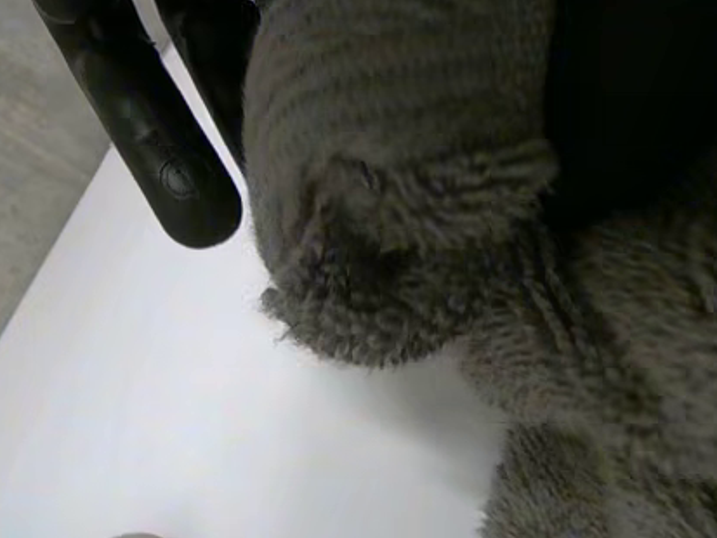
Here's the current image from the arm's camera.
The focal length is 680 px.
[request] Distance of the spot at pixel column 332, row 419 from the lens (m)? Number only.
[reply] 0.213
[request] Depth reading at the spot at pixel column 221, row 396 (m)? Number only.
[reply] 0.264
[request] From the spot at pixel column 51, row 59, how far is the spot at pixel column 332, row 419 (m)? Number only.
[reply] 0.457
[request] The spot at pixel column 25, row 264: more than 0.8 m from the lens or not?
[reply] no
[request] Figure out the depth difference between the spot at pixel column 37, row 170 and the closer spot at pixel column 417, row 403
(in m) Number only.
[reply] 0.352
